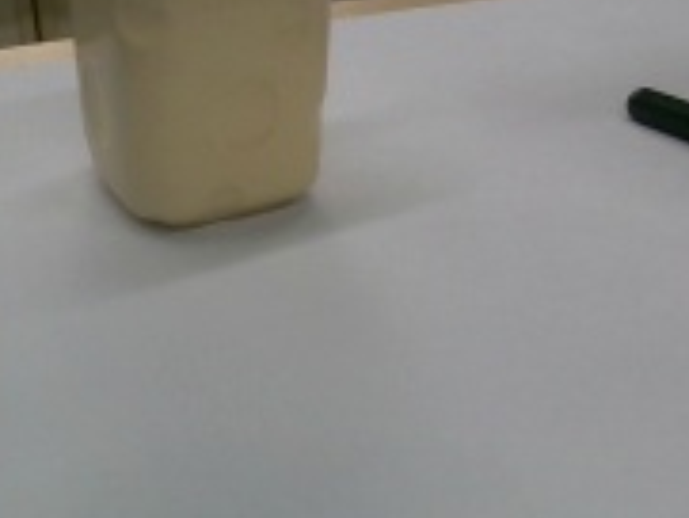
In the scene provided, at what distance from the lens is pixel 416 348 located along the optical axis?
10.39 inches

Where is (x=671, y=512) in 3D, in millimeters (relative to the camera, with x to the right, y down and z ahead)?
(83, 65, 215)

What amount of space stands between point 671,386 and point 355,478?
0.11m

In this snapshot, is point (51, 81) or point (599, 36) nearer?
point (51, 81)

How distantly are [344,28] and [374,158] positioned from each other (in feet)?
0.60

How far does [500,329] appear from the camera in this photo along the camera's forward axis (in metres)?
0.28

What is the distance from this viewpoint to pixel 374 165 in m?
0.37

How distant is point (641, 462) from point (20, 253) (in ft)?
0.71

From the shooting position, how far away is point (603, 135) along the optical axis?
41.6 centimetres

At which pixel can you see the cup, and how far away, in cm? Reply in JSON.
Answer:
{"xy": [199, 47], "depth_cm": 27.3}

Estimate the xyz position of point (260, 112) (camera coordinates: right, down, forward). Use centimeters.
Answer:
(-3.1, -5.3, 29.9)

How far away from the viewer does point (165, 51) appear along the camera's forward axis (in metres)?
0.27

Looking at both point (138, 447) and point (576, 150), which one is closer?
point (138, 447)

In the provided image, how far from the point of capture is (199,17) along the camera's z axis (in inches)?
10.54

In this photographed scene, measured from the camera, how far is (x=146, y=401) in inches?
9.19

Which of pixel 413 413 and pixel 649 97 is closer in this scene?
pixel 413 413

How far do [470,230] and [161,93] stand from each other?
0.428 feet

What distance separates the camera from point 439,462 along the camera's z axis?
0.22m
